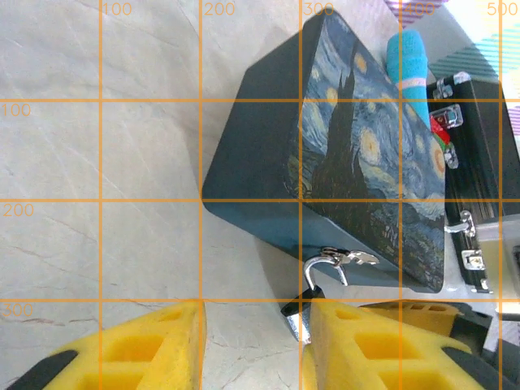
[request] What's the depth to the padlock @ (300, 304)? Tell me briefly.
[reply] The camera sees the padlock @ (300, 304) at a depth of 21.7 cm.
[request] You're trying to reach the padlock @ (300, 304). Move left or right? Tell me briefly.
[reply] The side of the gripper that the padlock @ (300, 304) is on is the right.
